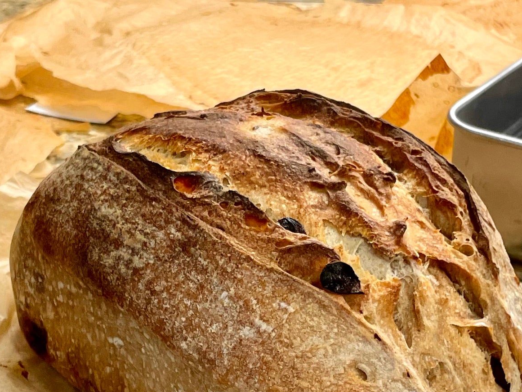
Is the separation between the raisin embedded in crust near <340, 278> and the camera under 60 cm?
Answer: yes
